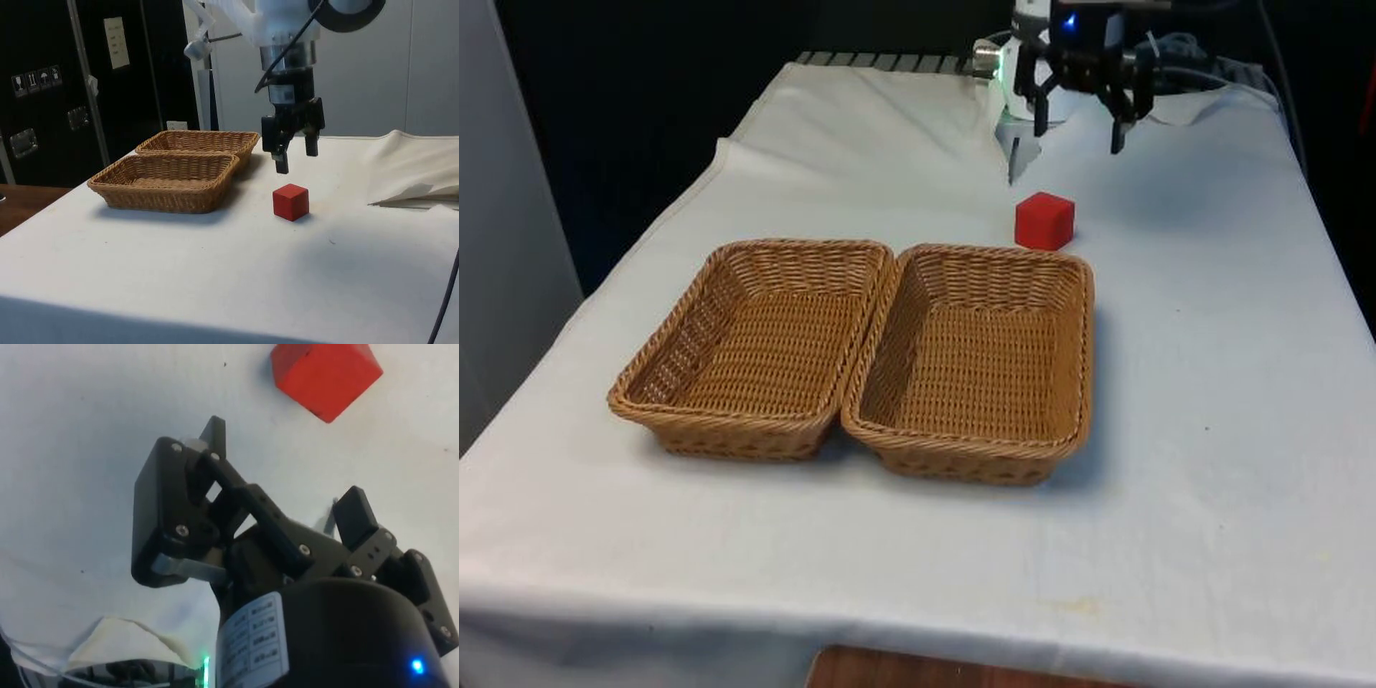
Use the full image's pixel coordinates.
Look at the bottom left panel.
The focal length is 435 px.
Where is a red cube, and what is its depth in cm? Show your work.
Location: (326, 376)
Edges: (274, 383), (372, 383)
Apparent size = 372 − 274 = 98 px
True size ≈ 6.1 cm
Distance from the camera = focal length × true size ÷ apparent size = 435 × 6.1 ÷ 98 = 27.1 cm
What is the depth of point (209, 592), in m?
0.509
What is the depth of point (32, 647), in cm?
59.8
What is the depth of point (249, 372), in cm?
32.8
